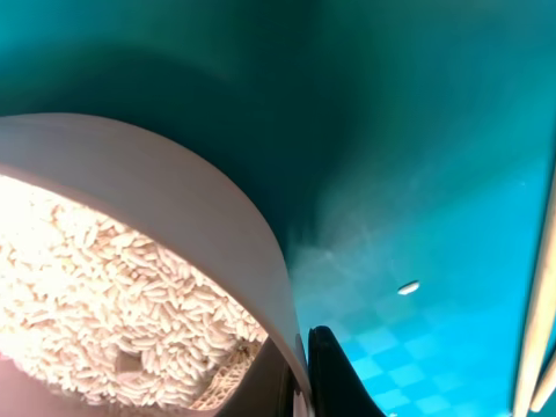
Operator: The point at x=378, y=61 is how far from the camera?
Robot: 8.0 cm
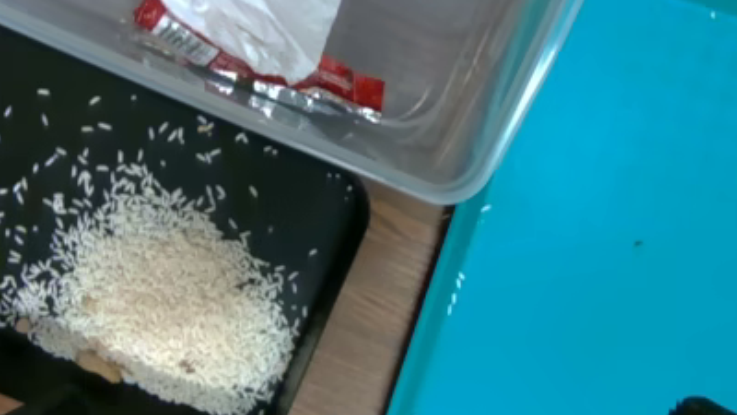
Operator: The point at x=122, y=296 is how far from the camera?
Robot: 35.3 cm
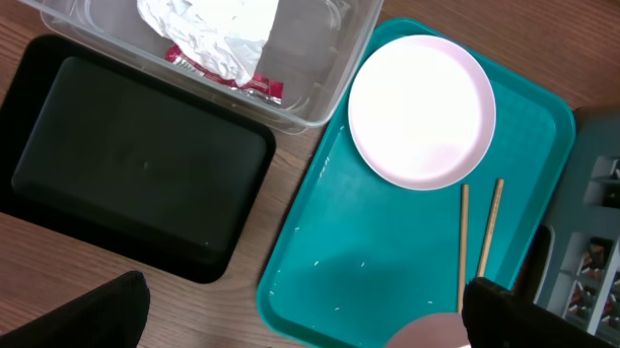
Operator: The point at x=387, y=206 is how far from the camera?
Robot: 41.5 cm
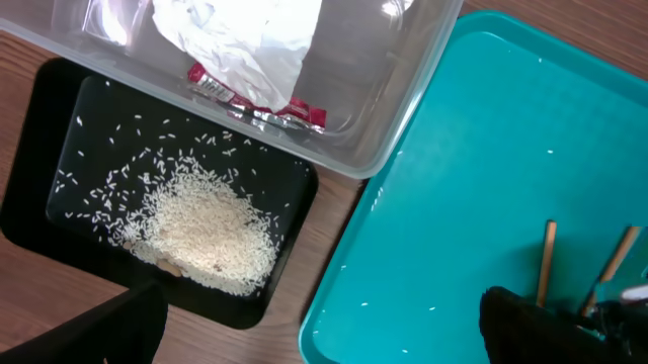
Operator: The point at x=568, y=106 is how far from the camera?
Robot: 32.2 cm
